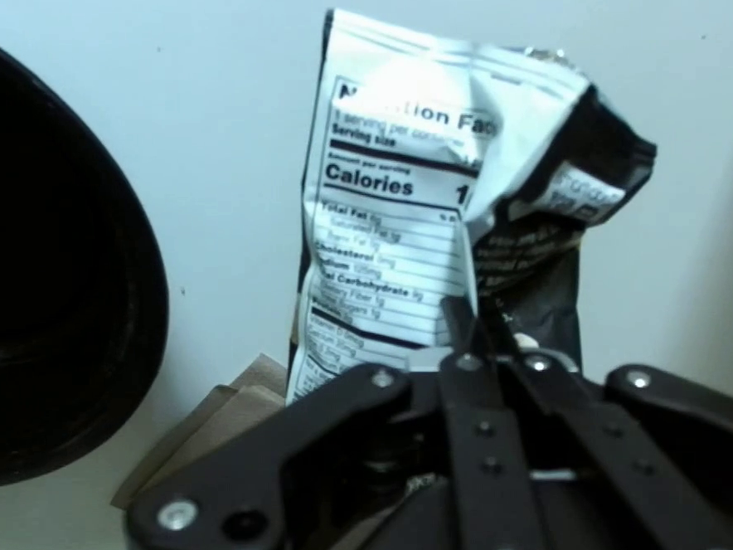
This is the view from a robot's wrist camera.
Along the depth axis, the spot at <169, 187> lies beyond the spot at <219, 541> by 141 millimetres.
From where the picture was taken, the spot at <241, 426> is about 284 millimetres away.
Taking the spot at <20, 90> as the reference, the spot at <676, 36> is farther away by 60 millimetres.
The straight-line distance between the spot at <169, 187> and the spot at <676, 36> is 188 millimetres.
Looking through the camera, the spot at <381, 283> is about 161 millimetres away.
